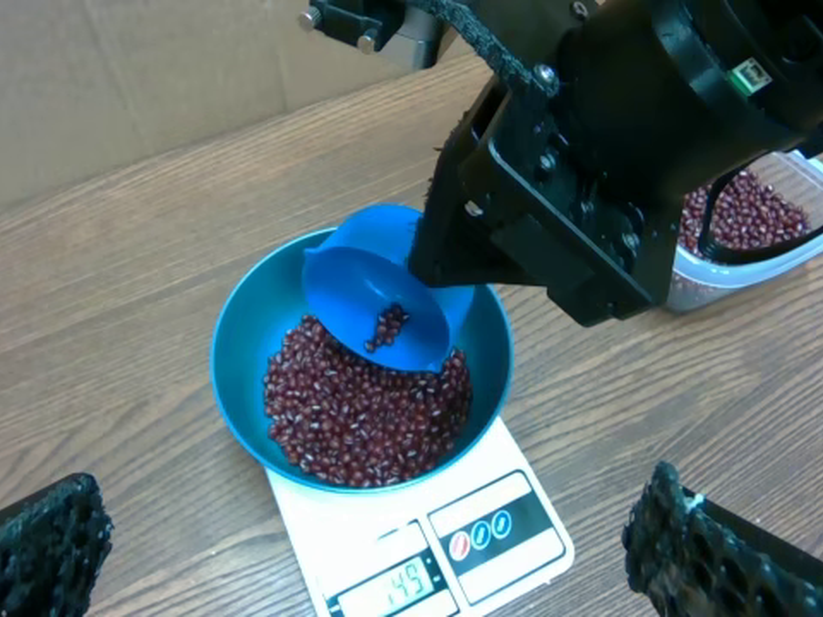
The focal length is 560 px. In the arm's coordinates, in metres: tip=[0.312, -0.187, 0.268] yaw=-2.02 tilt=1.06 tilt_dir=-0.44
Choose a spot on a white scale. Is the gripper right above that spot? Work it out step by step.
White scale: at (525, 513)
Where the gripper would land: below the image
Gap right in the image: about 0.090 m
Gap up in the image: about 0.064 m
Image right, in the arm's axes = (cos(yaw), sin(yaw)) = (cos(-2.02), sin(-2.02)) = (-0.434, -0.901)
Image up, in the arm's axes = (-sin(yaw), cos(yaw)) = (0.901, -0.434)
Move = gap right * image right + gap up * image up = 0.090 * (-0.434, -0.901) + 0.064 * (0.901, -0.434) = (0.019, -0.109) m
New position = tip + move = (0.312, -0.187) + (0.019, -0.109) = (0.331, -0.296) m
Distance to move = sqrt(0.019^2 + (-0.109)^2) = 0.111 m
Lined up (within 0.02 m)? 0.111 >= 0.02, so no
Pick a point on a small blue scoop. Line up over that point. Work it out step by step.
Small blue scoop: at (378, 300)
Where the gripper would land: below the image
Gap right in the image: about -0.001 m
Gap up in the image: about 0.149 m
Image right, in the arm's axes = (cos(yaw), sin(yaw)) = (cos(-2.02), sin(-2.02)) = (-0.434, -0.901)
Image up, in the arm's axes = (-sin(yaw), cos(yaw)) = (0.901, -0.434)
Move = gap right * image right + gap up * image up = -0.001 * (-0.434, -0.901) + 0.149 * (0.901, -0.434) = (0.135, -0.064) m
New position = tip + move = (0.312, -0.187) + (0.135, -0.064) = (0.447, -0.251) m
Distance to move = sqrt(0.135^2 + (-0.064)^2) = 0.149 m
Already lined up (within 0.02 m)? 0.149 >= 0.02, so no
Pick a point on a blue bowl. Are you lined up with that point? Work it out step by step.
Blue bowl: at (235, 359)
Where the gripper would land: below the image
Gap right in the image: about -0.087 m
Gap up in the image: about 0.138 m
Image right, in the arm's axes = (cos(yaw), sin(yaw)) = (cos(-2.02), sin(-2.02)) = (-0.434, -0.901)
Image up, in the arm's axes = (-sin(yaw), cos(yaw)) = (0.901, -0.434)
Move = gap right * image right + gap up * image up = -0.087 * (-0.434, -0.901) + 0.138 * (0.901, -0.434) = (0.162, 0.018) m
New position = tip + move = (0.312, -0.187) + (0.162, 0.018) = (0.474, -0.169) m
Distance to move = sqrt(0.162^2 + 0.018^2) = 0.163 m
Lined up (within 0.02 m)? 0.163 >= 0.02, so no
